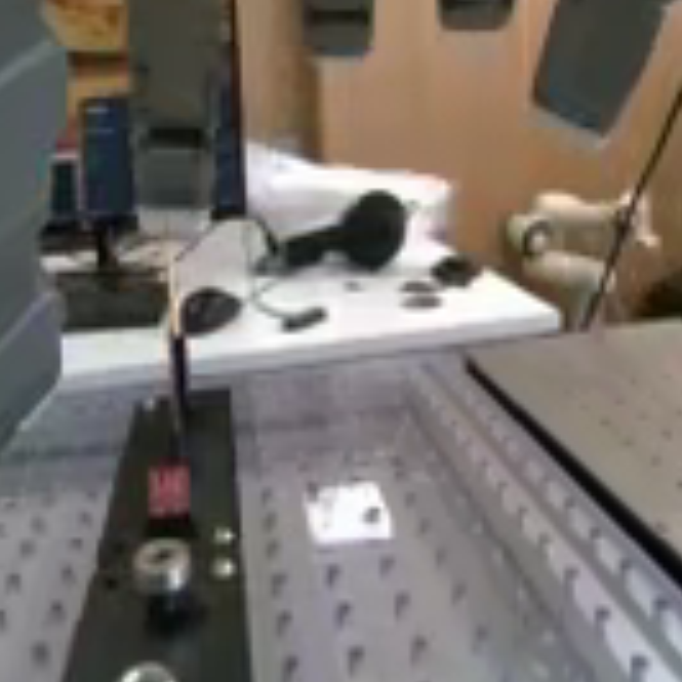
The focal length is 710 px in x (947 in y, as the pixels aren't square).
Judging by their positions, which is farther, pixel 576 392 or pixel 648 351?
pixel 648 351

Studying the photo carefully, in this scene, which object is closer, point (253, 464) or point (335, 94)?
point (253, 464)

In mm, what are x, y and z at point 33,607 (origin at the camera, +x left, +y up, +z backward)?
(136, -89, -304)

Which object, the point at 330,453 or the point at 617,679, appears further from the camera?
the point at 330,453

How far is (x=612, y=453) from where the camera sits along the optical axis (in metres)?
0.42

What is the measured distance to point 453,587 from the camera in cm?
31.1

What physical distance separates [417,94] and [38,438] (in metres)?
2.41

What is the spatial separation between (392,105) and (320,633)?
99.28 inches

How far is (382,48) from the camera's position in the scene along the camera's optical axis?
2.63 meters

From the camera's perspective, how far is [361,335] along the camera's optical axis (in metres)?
0.88

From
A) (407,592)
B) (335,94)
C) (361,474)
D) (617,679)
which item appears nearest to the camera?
(617,679)

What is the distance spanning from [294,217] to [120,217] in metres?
0.30

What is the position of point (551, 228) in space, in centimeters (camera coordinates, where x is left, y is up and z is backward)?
(-78.9, 32.5, -272.0)

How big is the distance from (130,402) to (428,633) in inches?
11.69

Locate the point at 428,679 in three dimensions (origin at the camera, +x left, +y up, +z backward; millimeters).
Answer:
(-31, -92, -263)

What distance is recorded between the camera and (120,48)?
3.662ft

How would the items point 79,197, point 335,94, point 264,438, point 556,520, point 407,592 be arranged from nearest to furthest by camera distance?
point 407,592 → point 556,520 → point 264,438 → point 79,197 → point 335,94

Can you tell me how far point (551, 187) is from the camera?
9.552ft

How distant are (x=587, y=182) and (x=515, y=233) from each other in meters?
0.47

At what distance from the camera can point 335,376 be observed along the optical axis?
53.8 cm

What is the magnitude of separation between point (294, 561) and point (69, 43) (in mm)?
999

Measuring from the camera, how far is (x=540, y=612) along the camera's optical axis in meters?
0.29

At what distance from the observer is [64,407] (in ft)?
1.66
